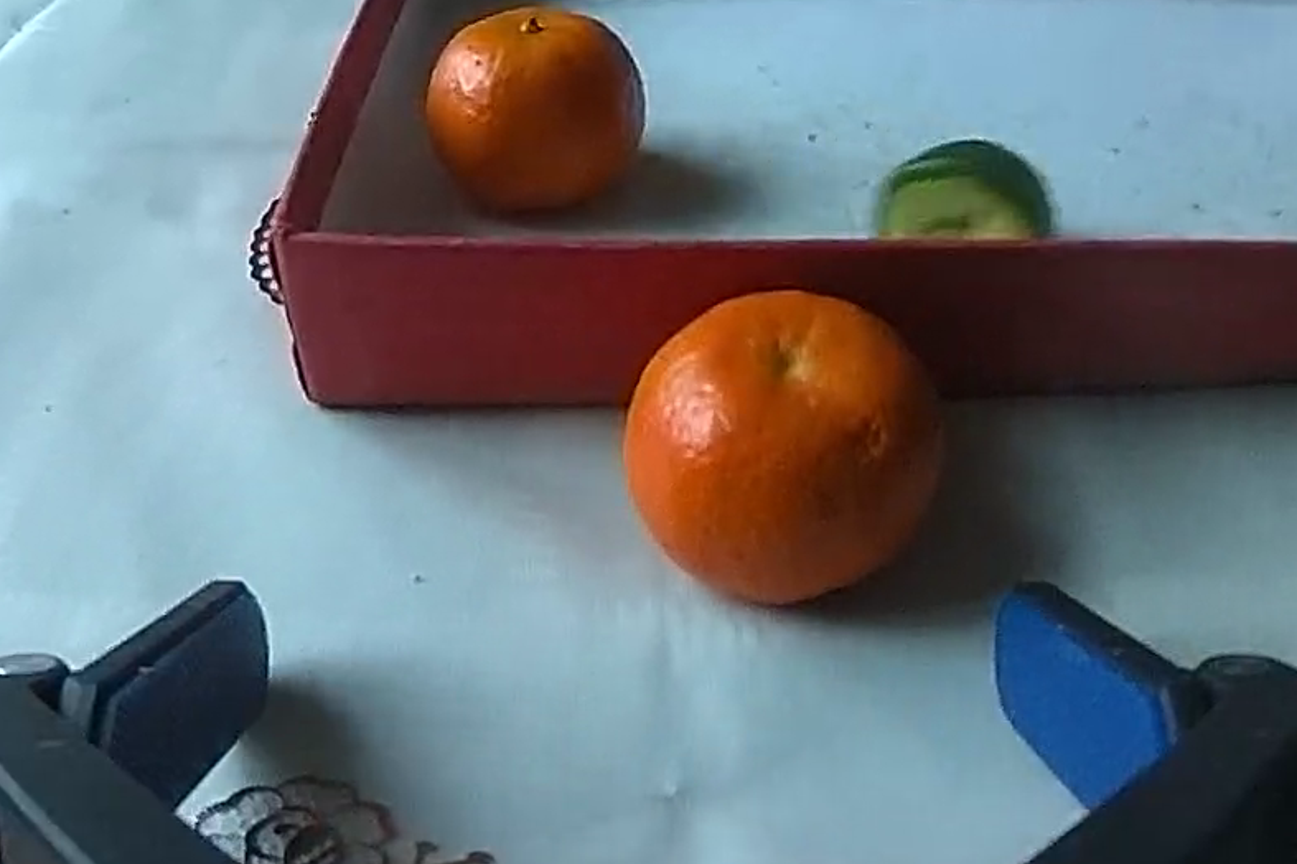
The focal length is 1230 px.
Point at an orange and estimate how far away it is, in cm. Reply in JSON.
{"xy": [781, 439], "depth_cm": 15.4}
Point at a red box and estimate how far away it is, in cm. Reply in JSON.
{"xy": [892, 38], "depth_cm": 31.7}
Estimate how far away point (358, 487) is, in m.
0.185
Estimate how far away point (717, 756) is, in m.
0.144
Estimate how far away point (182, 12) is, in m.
0.350
